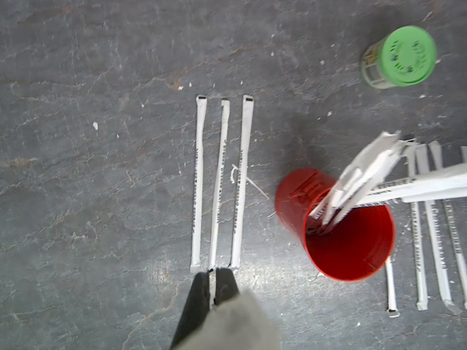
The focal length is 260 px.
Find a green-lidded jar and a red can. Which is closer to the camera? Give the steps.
Green-lidded jar: pixel (397, 63), depth ≈ 32.6 cm
Red can: pixel (350, 253), depth ≈ 29.4 cm
Comparison: 29.4 < 32.6
Answer: red can
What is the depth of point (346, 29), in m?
0.375
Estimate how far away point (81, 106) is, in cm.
36.9
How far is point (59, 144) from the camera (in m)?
0.369
